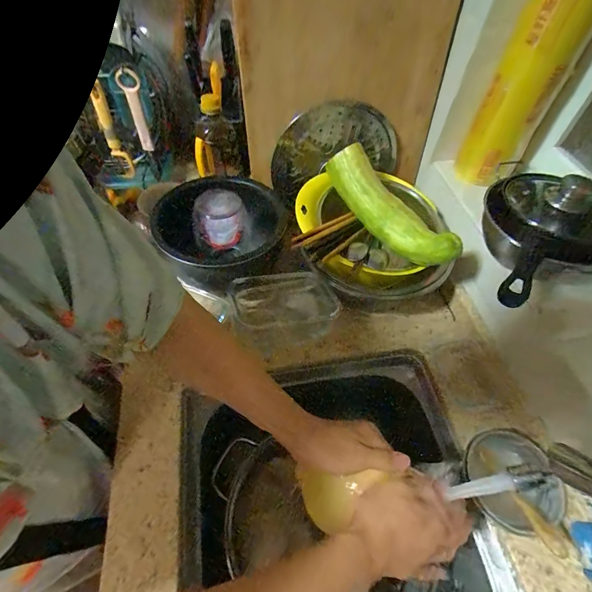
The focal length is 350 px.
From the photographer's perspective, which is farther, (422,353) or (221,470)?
(422,353)

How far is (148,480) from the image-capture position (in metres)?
0.472

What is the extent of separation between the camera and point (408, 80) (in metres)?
0.612

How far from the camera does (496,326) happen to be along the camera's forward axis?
1.887 ft

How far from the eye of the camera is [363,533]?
312 millimetres

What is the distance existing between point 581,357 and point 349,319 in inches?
13.67

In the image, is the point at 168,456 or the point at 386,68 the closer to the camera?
the point at 168,456

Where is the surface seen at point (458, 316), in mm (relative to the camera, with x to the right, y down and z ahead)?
(289, 37, 617)

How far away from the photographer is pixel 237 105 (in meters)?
0.710

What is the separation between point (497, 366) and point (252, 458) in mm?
412

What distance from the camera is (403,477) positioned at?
35.3 cm

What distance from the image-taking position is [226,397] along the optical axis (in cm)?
54.1

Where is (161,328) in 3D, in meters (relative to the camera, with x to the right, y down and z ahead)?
(-0.136, 0.033, 0.349)

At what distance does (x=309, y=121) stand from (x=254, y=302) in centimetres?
36.4

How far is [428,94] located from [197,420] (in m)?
0.704

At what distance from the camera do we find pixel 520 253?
1.587 ft

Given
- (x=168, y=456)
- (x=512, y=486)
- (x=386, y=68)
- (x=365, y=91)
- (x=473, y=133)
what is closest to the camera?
(x=512, y=486)

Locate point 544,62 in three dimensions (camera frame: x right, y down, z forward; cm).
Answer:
(41.9, -39.2, 58.4)

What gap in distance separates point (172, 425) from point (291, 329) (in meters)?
0.240

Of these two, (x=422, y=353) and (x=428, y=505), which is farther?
(x=422, y=353)

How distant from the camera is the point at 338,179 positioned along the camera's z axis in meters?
0.597

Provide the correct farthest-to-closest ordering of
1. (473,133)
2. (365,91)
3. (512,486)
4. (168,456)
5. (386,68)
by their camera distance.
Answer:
1. (473,133)
2. (365,91)
3. (386,68)
4. (168,456)
5. (512,486)

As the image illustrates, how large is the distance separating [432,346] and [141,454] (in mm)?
487
